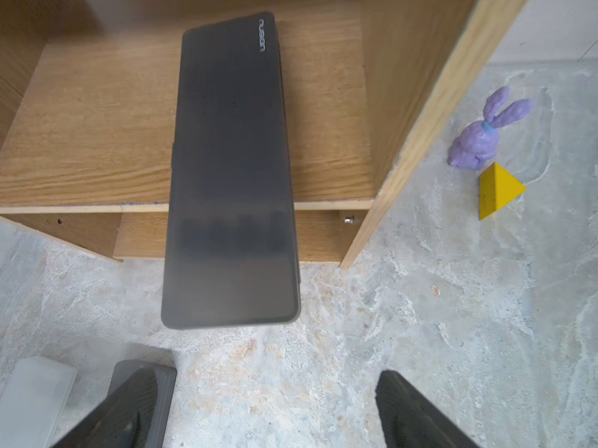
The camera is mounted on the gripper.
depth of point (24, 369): 27.6 cm
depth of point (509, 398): 27.4 cm
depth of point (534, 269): 31.5 cm
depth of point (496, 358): 28.7 cm
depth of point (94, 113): 20.0 cm
